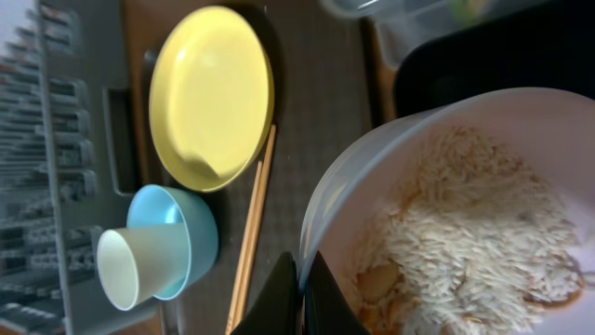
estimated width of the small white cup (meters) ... 0.088
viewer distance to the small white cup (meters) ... 0.276
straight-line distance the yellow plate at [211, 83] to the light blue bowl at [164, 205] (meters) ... 0.152
